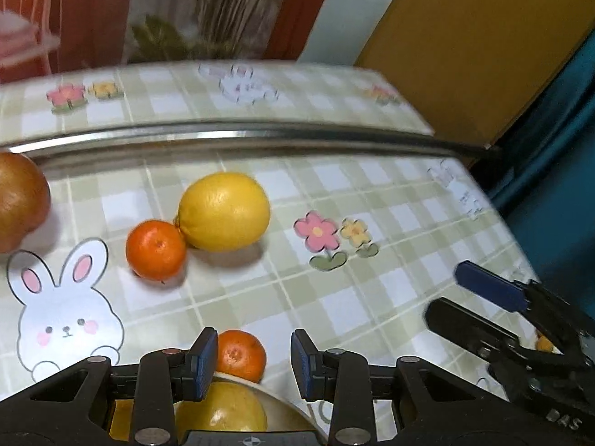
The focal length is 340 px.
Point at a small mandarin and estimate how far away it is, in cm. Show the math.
Location: (155, 249)
Endpoints: (125, 245), (186, 257)
Apparent size = √((186 − 125)² + (257 − 245)²) = 62 px
Physical size ≈ 3.8 cm
Depth = focal length × physical size ÷ apparent size = 340 × 3.8 ÷ 62 = 20.8 cm
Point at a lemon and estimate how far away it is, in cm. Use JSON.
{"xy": [225, 211], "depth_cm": 20.7}
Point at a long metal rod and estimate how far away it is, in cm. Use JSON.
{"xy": [213, 131], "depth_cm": 26.9}
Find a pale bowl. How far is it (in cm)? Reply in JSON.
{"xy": [288, 406], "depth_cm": 17.0}
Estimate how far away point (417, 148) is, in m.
0.397
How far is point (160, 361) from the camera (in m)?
0.096
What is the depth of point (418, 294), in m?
0.283
